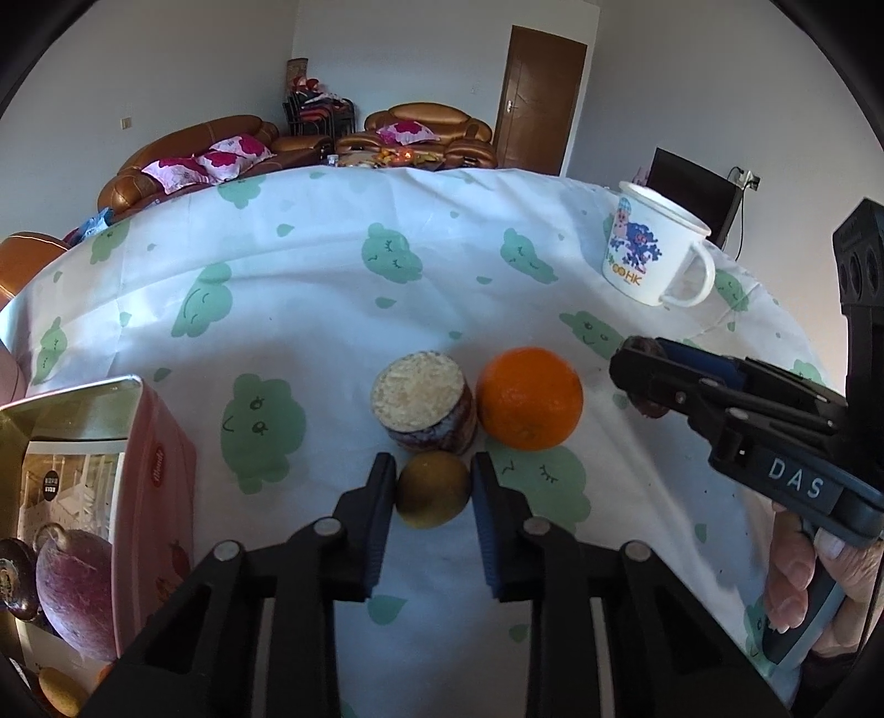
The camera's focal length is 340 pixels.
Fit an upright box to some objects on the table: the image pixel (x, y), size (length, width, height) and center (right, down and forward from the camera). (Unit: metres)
orange fruit: [531, 398]; [0.044, 0.029, 0.041]; [0.035, 0.022, 0.139] m

